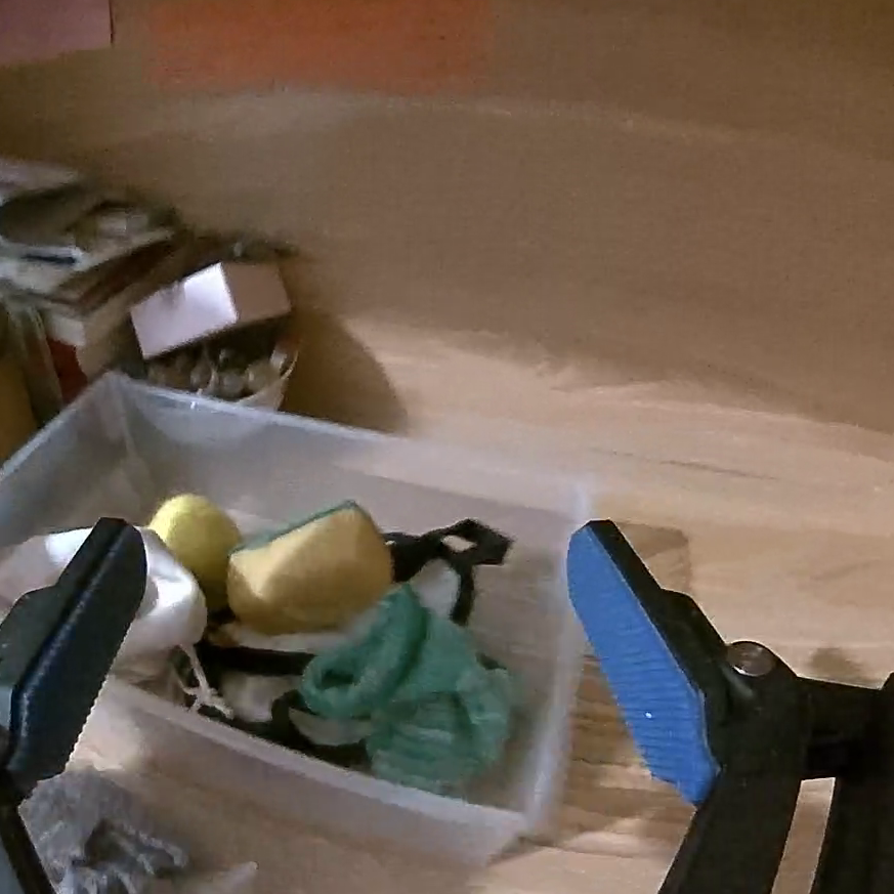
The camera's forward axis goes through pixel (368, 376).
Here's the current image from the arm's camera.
how far is the yellow ball from the camera along each axis (x right, y down, z forward)? give three numbers in meters. (-0.074, 0.072, 0.278)
What is the camera-relative position of the yellow sponge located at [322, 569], in meters, with the axes x right, y down, z forward? (-0.012, 0.074, 0.223)
